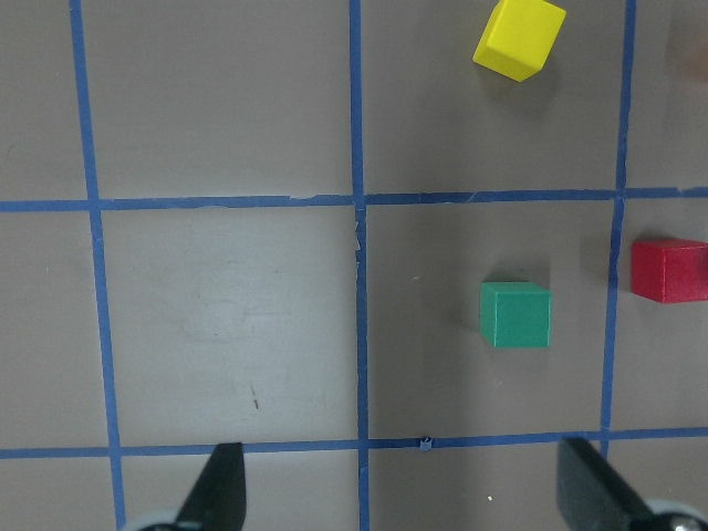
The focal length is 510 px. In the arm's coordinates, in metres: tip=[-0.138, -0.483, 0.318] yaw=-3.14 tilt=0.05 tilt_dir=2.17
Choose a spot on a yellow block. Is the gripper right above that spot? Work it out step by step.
Yellow block: pixel (522, 28)
Spot straight below the gripper: (361, 279)
Error right in the image ≈ 0.125 m
Error up in the image ≈ 0.207 m
Image right, in the arm's axes = (cos(yaw), sin(yaw)) = (cos(-3.14), sin(-3.14)) = (-1.000, -0.002)
Image up, in the arm's axes = (-sin(yaw), cos(yaw)) = (0.002, -1.000)
Move = error right × image right + error up × image up = 0.125 × (-1.000, -0.002) + 0.207 × (0.002, -1.000) = (-0.125, -0.207) m
Target = tip + move = (-0.138, -0.483) + (-0.125, -0.207) = (-0.263, -0.690) m
Length of the move = √((-0.125)² + (-0.207)²) = 0.242 m
Lined up (within 0.02 m)? 0.242 ≥ 0.02, so no
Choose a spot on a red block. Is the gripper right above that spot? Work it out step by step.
Red block: pixel (669, 268)
Spot straight below the gripper: (361, 279)
Error right in the image ≈ 0.262 m
Error up in the image ≈ 0.015 m
Image right, in the arm's axes = (cos(yaw), sin(yaw)) = (cos(-3.14), sin(-3.14)) = (-1.000, -0.002)
Image up, in the arm's axes = (-sin(yaw), cos(yaw)) = (0.002, -1.000)
Move = error right × image right + error up × image up = 0.262 × (-1.000, -0.002) + 0.015 × (0.002, -1.000) = (-0.262, -0.016) m
Target = tip + move = (-0.138, -0.483) + (-0.262, -0.016) = (-0.400, -0.499) m
Length of the move = √((-0.262)² + (-0.016)²) = 0.262 m
Lined up (within 0.02 m)? 0.262 ≥ 0.02, so no
